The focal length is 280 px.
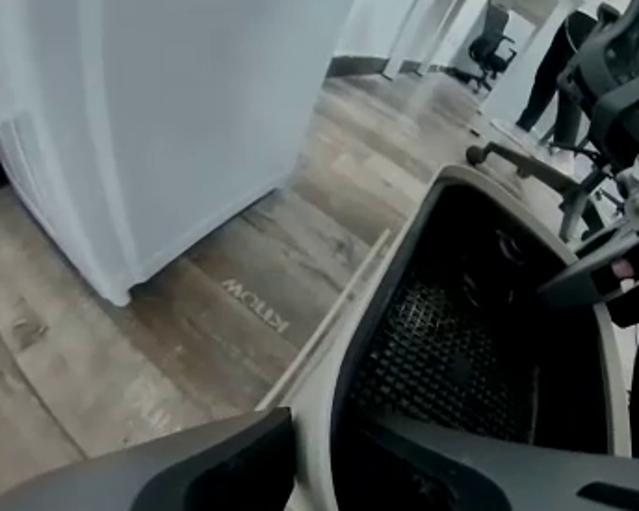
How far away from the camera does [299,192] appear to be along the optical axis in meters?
0.434

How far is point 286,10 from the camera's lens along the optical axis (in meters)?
0.171

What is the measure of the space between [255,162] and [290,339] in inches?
7.55

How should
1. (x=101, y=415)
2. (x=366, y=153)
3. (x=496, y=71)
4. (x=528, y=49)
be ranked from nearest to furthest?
(x=101, y=415) → (x=366, y=153) → (x=528, y=49) → (x=496, y=71)

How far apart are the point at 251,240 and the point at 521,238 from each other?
0.926ft

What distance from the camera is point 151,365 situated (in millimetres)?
216

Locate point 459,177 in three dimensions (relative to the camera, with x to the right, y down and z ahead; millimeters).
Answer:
(92, -52, 172)

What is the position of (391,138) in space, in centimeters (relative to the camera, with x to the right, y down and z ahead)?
(19.3, -31.9, 72.0)

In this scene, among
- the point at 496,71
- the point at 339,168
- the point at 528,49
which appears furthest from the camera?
the point at 496,71

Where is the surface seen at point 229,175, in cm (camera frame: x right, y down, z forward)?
(-8.8, -7.9, 26.2)

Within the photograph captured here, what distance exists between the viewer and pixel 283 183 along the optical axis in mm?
433

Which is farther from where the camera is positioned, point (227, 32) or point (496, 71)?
point (496, 71)

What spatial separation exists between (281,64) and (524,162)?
0.836 metres

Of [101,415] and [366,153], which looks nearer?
[101,415]

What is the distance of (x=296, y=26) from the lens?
0.193m

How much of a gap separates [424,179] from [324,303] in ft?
1.502

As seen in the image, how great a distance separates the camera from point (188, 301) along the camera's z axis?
266mm

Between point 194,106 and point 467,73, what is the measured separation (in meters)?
3.805

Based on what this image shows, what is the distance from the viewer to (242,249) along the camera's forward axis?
32.8cm

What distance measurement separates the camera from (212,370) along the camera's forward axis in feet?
0.766

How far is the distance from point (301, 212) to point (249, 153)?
0.487ft

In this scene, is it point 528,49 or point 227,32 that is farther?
point 528,49

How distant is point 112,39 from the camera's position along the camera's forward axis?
3.61 inches
